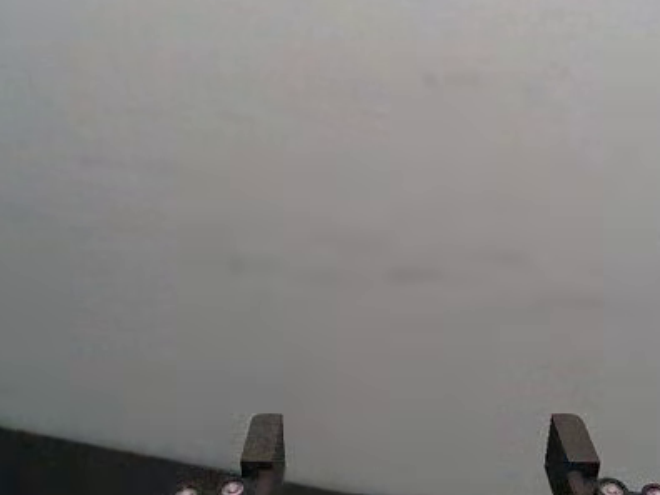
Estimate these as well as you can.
The photo places the spot at 199,245 at a depth of 45 centimetres.
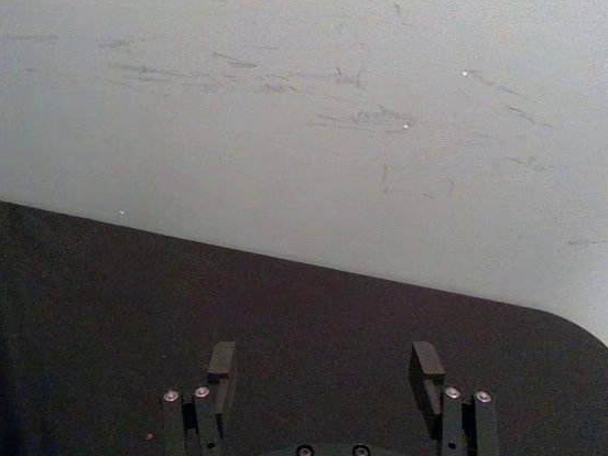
The photo places the spot at 594,188 at a depth of 38 centimetres.
